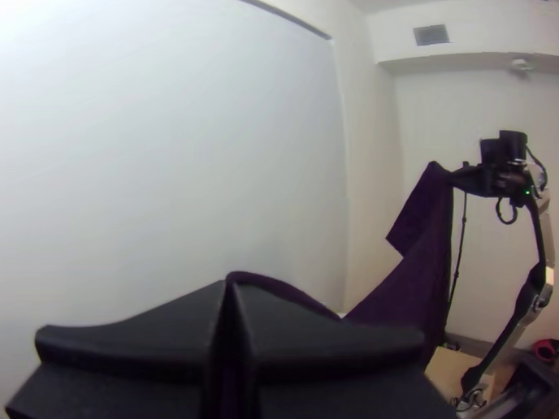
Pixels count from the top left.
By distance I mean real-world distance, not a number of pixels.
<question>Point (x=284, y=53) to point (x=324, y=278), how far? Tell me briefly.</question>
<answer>Roughly 0.914 m.</answer>
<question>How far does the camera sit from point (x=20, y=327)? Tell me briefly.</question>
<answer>Close to 0.368 m.</answer>
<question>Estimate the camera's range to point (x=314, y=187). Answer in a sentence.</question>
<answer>I'd say 1.068 m.</answer>
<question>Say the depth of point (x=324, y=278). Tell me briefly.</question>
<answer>Maybe 1.181 m.</answer>
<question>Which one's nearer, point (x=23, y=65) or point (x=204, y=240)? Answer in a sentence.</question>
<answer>The closer one is point (x=23, y=65).</answer>
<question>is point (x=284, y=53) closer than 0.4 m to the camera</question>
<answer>No</answer>
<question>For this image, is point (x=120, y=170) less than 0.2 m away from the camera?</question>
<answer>No</answer>
